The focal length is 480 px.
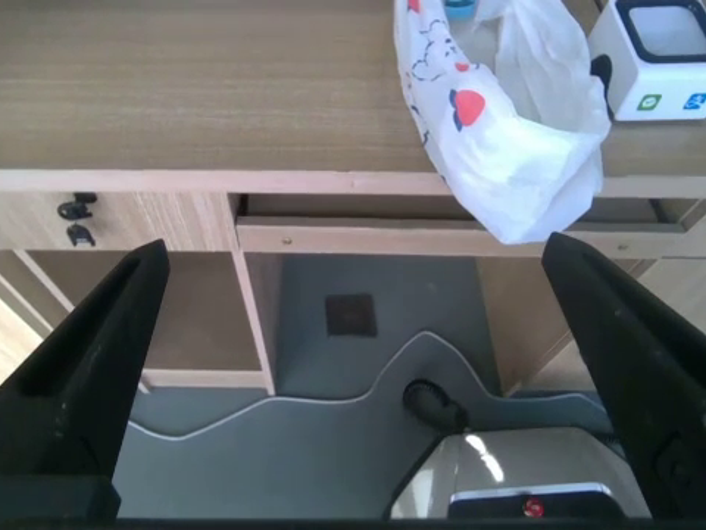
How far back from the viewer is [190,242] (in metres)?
0.543

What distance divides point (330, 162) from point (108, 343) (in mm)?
380

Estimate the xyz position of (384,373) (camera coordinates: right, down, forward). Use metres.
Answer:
(0.069, 0.242, 1.079)

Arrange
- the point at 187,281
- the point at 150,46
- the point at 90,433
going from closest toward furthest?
the point at 90,433
the point at 150,46
the point at 187,281

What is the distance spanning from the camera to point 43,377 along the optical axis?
8.1 cm

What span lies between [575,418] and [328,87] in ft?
2.987

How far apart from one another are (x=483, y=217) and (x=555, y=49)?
225 mm

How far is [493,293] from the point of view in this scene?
3.728 feet

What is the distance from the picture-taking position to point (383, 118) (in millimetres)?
493

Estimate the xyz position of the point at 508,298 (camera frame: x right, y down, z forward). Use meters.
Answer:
(0.323, 0.071, 1.045)

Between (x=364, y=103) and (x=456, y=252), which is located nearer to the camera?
(x=364, y=103)

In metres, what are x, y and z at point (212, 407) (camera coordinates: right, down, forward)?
(-0.301, 0.307, 1.012)

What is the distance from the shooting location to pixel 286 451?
972 mm

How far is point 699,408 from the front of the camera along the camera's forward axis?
81 mm

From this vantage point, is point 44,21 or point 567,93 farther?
point 44,21

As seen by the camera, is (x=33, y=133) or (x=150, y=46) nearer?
(x=33, y=133)

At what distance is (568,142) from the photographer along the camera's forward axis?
36.0 cm

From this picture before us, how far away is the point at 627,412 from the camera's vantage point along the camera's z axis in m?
0.101

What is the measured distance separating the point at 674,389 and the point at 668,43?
52.5 cm

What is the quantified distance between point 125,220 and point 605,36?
52.5cm

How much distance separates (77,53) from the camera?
0.520 meters

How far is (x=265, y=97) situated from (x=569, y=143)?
29.2 centimetres

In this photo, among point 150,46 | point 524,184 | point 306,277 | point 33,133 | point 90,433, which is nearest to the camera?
point 90,433
